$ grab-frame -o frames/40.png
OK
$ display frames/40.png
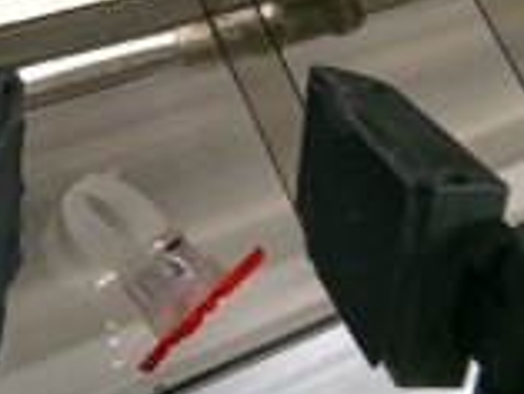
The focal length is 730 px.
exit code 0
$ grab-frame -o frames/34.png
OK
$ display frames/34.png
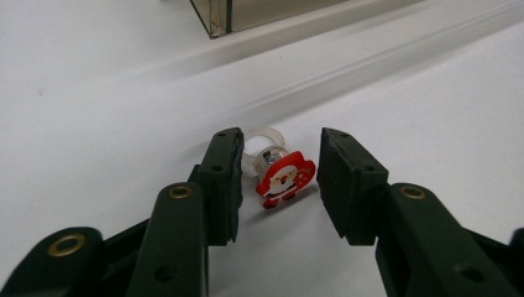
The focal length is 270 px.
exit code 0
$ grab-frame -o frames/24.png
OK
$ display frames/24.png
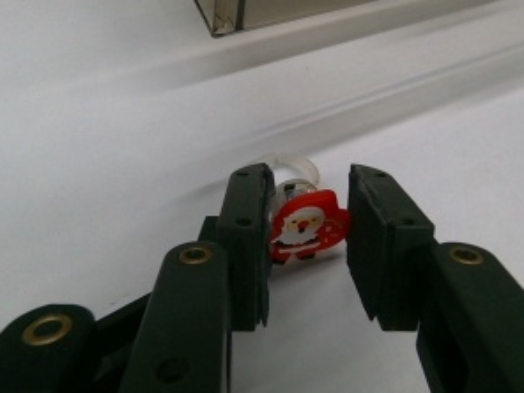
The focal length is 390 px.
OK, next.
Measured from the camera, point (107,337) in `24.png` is 2.8 in away.
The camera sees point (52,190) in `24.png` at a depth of 4.4 in.
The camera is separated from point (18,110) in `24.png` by 4.8 in.
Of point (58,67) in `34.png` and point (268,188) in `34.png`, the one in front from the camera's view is point (268,188) in `34.png`.
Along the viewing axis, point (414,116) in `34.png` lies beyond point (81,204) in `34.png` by 1.2 in.
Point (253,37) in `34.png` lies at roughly 5.6 in from the camera.
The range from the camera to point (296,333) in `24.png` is 4.1 in.
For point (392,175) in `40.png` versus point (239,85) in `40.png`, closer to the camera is point (392,175) in `40.png`.
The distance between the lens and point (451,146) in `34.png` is 5.0 in.
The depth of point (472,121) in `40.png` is 8.6 in.
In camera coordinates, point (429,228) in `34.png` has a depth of 2.2 in.
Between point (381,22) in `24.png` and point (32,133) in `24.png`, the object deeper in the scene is point (381,22) in `24.png`.
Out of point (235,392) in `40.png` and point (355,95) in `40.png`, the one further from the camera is point (235,392) in `40.png`.
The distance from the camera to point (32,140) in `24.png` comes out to 4.6 in.
